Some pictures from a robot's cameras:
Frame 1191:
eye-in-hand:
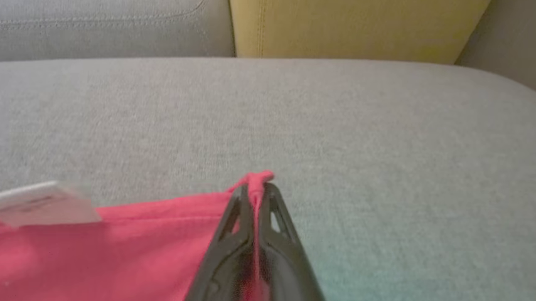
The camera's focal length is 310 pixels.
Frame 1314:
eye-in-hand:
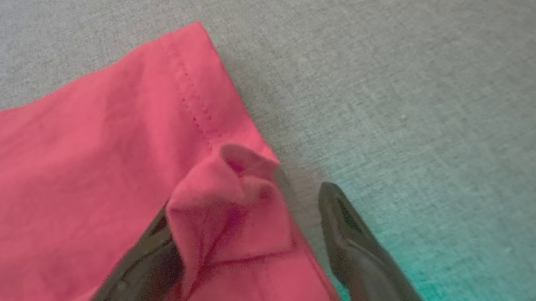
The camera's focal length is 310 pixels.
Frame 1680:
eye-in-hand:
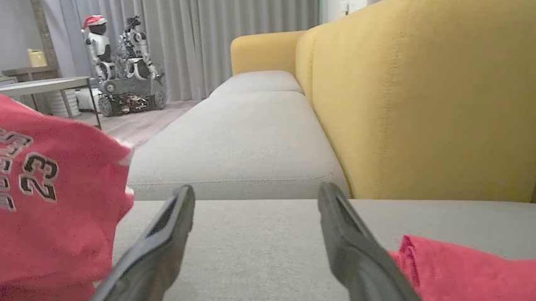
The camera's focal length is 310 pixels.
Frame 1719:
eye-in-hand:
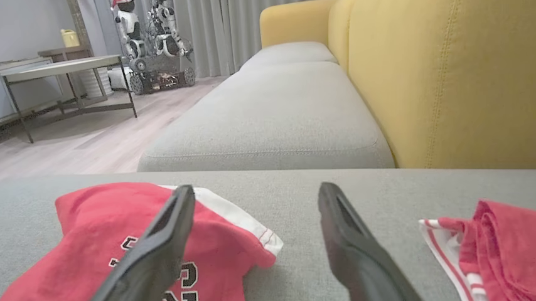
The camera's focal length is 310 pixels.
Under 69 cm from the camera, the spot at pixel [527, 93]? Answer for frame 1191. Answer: Yes.
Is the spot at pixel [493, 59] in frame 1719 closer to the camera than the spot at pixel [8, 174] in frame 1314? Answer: No.
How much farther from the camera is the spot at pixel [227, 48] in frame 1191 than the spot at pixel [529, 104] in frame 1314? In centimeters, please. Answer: 35.4 cm.
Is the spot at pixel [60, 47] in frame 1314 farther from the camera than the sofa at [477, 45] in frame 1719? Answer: No.
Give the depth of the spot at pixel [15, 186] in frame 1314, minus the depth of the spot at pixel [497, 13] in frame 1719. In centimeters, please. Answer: -34.6 cm.
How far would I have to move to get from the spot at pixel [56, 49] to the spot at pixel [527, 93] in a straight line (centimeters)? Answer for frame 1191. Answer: 51.8 cm.
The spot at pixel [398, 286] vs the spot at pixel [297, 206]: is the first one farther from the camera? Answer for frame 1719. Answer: No.
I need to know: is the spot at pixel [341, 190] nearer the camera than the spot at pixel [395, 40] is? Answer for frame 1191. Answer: Yes.
